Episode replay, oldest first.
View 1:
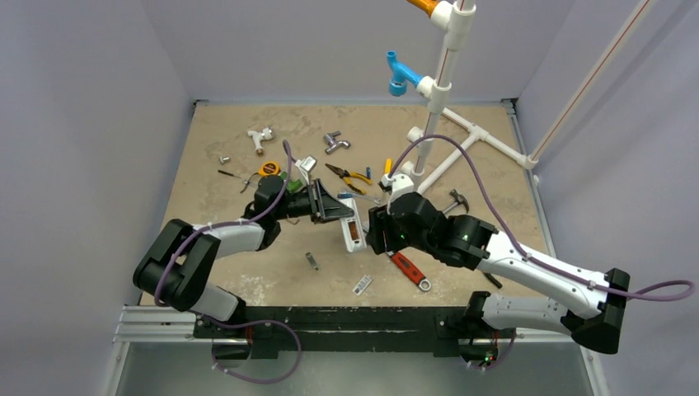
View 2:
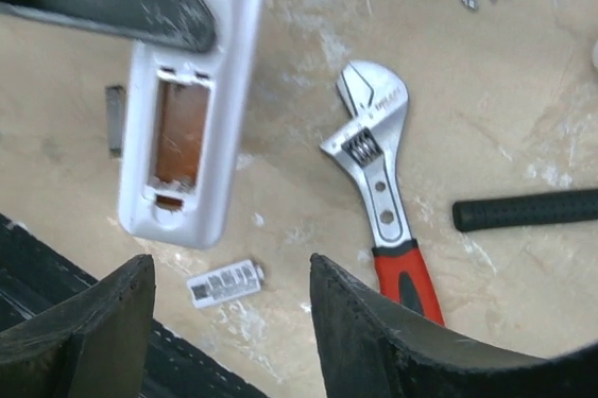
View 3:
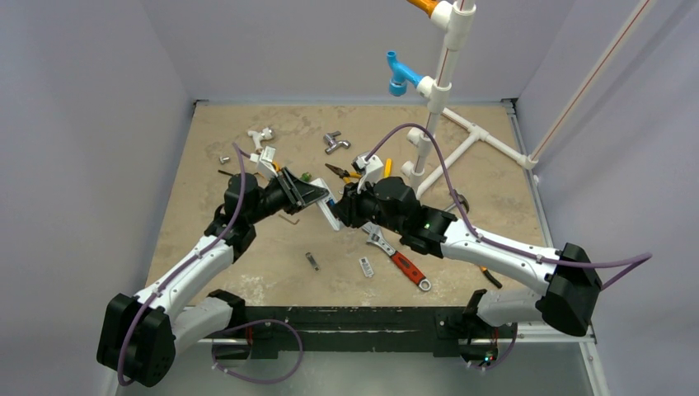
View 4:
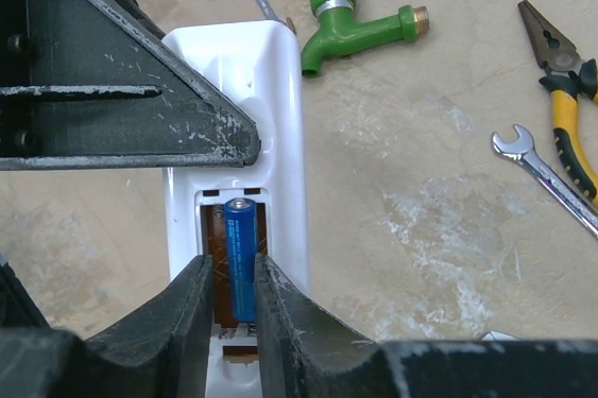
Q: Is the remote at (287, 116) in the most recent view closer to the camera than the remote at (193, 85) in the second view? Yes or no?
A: yes
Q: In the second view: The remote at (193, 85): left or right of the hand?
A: left
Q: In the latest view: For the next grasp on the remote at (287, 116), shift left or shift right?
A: right
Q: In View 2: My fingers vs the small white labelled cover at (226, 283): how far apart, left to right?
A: 0.5 cm left
